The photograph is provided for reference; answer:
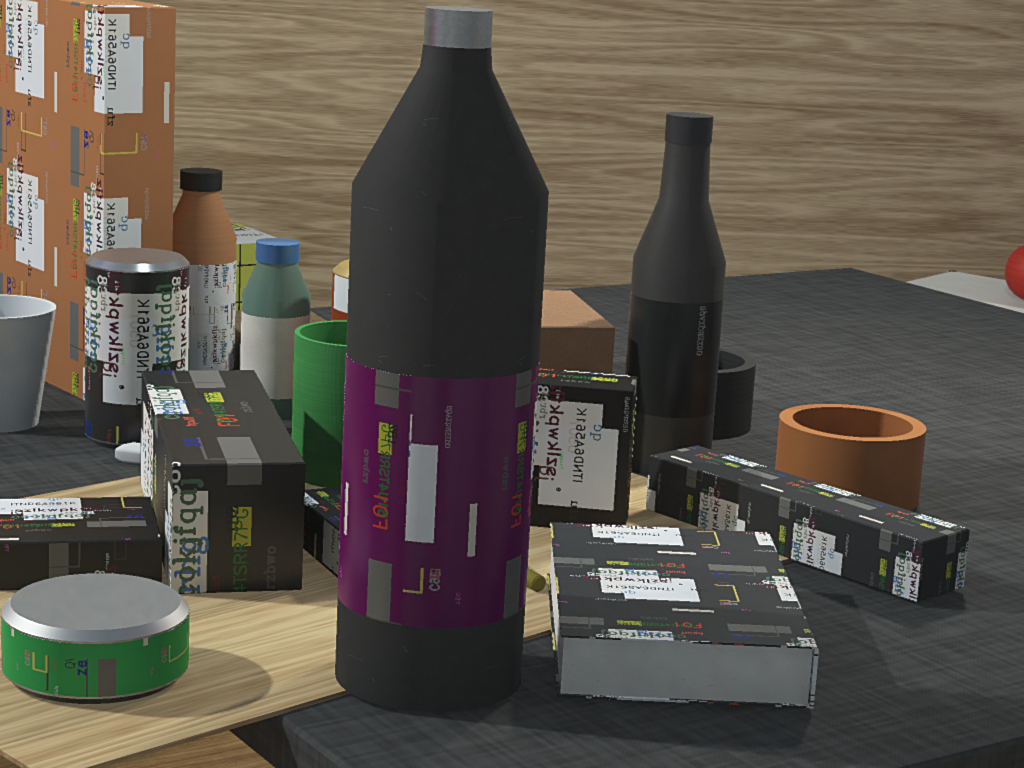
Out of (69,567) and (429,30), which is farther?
(69,567)

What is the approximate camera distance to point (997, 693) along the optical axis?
100.6 centimetres

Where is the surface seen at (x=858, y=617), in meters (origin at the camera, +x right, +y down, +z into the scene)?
(0.183, 0.124, 1.102)

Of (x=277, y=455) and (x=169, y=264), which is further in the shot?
(x=169, y=264)

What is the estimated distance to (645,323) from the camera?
133.0 centimetres

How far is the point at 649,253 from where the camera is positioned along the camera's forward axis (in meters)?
1.323

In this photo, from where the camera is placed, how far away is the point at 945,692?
1.004 meters

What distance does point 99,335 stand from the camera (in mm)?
1326

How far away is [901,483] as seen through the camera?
4.227 feet

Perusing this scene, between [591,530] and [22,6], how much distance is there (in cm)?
62.7

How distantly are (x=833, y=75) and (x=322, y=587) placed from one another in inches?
109.76

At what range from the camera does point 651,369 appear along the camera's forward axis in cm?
133.3

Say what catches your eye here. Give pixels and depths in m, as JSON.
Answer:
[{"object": "can", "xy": [130, 334], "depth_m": 1.320}, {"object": "bottle", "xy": [677, 301], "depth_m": 1.318}]

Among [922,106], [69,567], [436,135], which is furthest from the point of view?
[922,106]

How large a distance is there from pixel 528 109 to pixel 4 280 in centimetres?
221.6

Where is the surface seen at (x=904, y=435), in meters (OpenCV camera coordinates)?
(0.243, 0.032, 1.291)

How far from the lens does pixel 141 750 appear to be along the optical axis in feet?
2.898

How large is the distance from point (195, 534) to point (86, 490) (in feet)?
0.648
